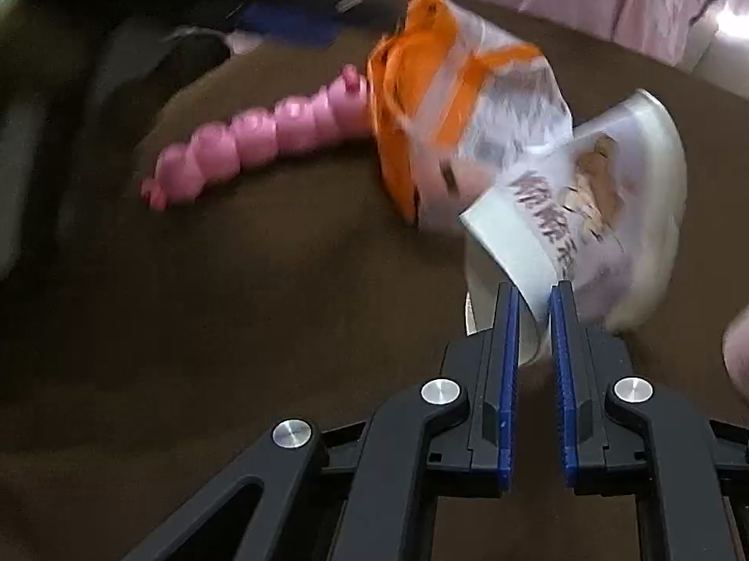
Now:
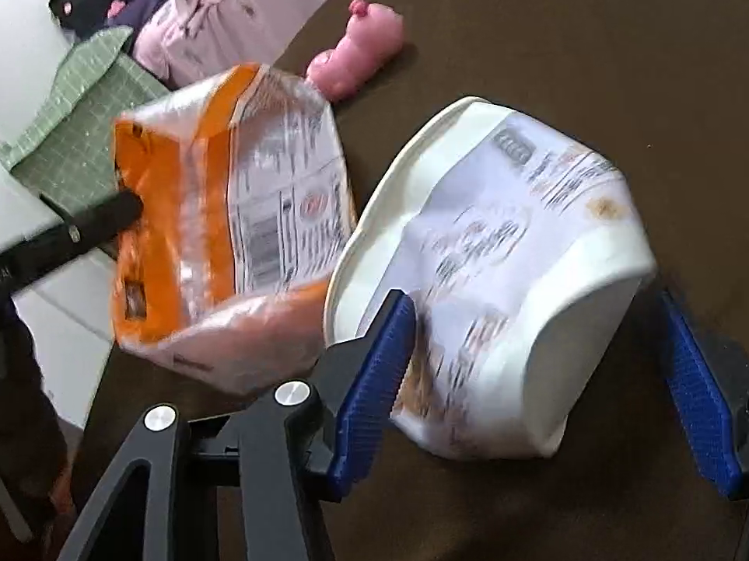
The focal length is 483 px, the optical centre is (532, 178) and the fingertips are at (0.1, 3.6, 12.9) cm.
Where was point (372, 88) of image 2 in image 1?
[328, 161]
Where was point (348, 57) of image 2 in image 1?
[320, 120]
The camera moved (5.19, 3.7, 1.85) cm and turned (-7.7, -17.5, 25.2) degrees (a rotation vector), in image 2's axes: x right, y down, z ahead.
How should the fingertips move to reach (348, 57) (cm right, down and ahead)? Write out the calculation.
Same point in image 1: (320, 120)
Lens distortion: noticeable, but triangulation still works here
Without the rotation = (320, 120) rotated by (7.7, 17.5, -25.2) degrees = (456, 121)
Parallax in x = 456 - 348 = 108 px
Pixels from centre = 456 - 532 = -76 px
Depth = (focal length * move right - pixels from centre * move ahead) / parallax = (483 * 5.19 - (-76) * 1.85) / 108 = (2506.77 - (-140.6)) / 108 = 2647.37 / 108 = 24.5 cm
Right of the camera ≈ -10.1 cm
Down from the camera ≈ -6.6 cm
From the fingertips = (right, down, depth) - fingertips = (-10.1, -6.6, 24.5) - (0.1, 3.6, 12.9) = (-10.2, -10.2, 11.6) cm
Is that point where the fingertips would close? no
